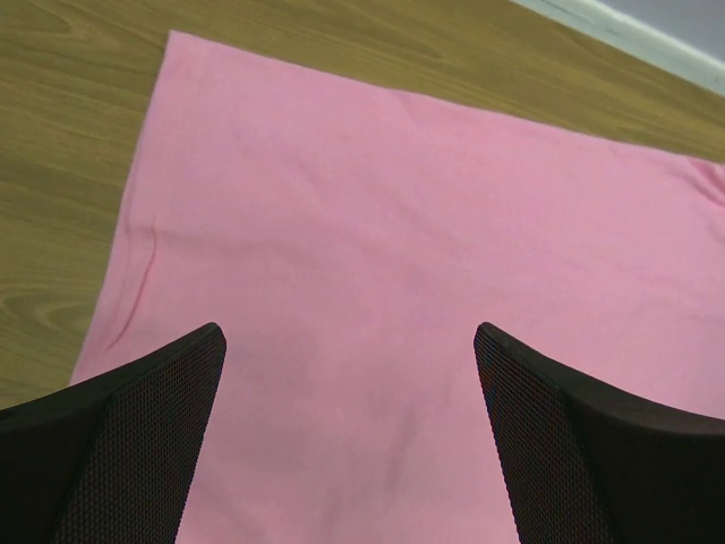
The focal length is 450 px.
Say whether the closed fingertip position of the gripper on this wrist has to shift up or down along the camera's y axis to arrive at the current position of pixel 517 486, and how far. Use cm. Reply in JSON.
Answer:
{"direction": "down", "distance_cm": 3.4}

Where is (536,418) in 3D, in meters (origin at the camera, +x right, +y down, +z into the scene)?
(0.038, 0.031, 0.097)

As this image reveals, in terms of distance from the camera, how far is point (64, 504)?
2.81 inches

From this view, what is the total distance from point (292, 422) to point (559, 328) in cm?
18.2

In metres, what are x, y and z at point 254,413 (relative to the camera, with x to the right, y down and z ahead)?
(-0.061, 0.075, 0.244)

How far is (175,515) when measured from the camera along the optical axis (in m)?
0.11

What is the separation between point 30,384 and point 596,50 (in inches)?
17.41

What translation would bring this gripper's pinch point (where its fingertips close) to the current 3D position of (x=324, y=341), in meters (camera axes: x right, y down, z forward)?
(-0.018, 0.019, 0.111)

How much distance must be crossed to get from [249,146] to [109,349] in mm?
141

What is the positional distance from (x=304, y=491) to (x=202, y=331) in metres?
0.15

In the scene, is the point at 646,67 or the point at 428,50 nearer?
the point at 428,50

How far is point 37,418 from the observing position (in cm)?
7.2

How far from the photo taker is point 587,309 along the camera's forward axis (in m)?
0.30

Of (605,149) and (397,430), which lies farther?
(605,149)

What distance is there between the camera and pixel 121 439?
0.288 feet

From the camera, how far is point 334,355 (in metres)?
0.26

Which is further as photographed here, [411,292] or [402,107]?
[402,107]

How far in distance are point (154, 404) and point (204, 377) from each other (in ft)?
0.10

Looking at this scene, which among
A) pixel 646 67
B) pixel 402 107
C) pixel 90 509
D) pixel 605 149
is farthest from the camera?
pixel 646 67

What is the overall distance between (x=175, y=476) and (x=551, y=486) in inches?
3.51

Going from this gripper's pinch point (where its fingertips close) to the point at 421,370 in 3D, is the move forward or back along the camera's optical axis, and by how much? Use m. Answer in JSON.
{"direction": "forward", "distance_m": 0.120}

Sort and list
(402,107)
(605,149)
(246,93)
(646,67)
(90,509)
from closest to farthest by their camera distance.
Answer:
(90,509) → (246,93) → (402,107) → (605,149) → (646,67)

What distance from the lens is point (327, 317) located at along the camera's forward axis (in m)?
0.26

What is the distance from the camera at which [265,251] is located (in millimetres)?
262

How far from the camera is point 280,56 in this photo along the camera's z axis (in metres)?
0.29

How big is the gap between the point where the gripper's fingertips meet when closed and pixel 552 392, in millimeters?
75

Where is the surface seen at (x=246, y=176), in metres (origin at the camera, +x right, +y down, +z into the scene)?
(-0.072, -0.061, 0.268)
